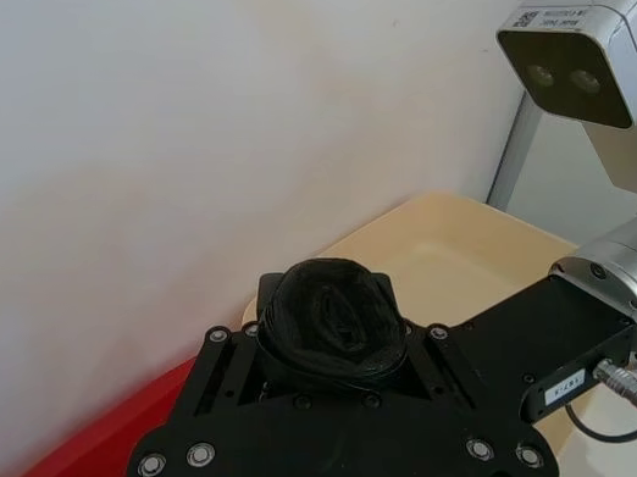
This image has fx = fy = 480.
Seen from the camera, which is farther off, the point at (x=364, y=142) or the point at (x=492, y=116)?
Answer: the point at (x=492, y=116)
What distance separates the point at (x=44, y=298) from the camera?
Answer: 25.5cm
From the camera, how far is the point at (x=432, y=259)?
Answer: 63.9cm
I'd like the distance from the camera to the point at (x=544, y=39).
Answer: 14.8cm
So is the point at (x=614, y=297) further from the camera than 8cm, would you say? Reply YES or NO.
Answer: YES
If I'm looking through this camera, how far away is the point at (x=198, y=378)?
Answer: 13.5cm
